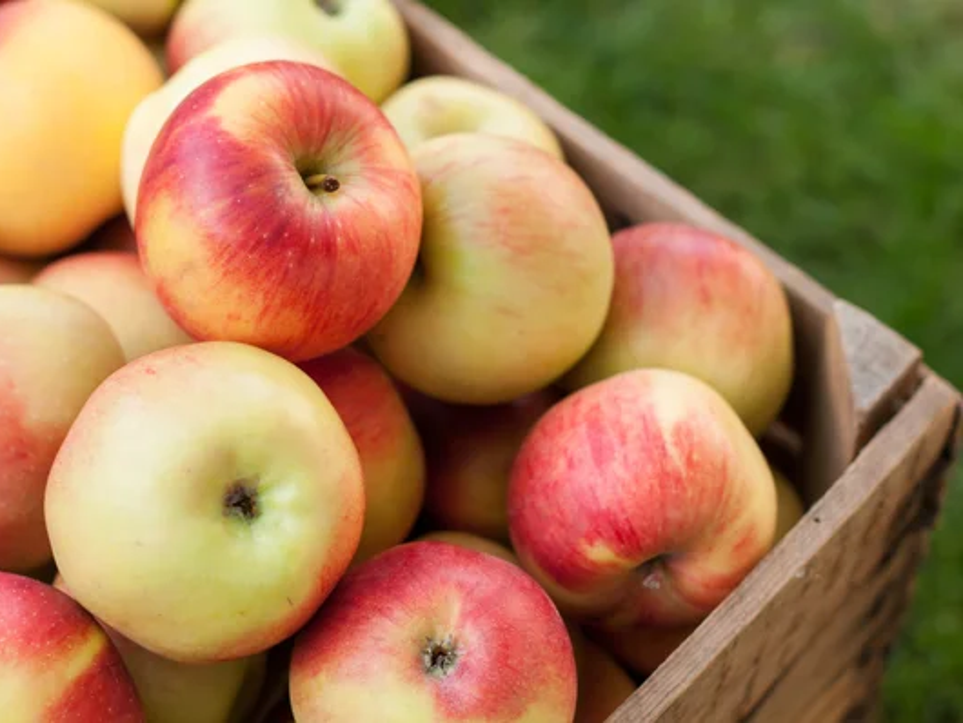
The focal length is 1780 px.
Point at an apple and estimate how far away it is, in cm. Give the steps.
Pixel: (206, 502)
Endpoints: (129, 636), (282, 360)
Apparent size = sqrt((282 - 129)^2 + (636 - 360)^2) = 316 px
Real size: about 7.3 cm
Distance = focal length * real size / apparent size = 1780 * 7.3 / 316 = 41.1 cm
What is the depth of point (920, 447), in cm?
51.7
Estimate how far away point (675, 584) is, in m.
0.48
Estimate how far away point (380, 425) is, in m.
0.50
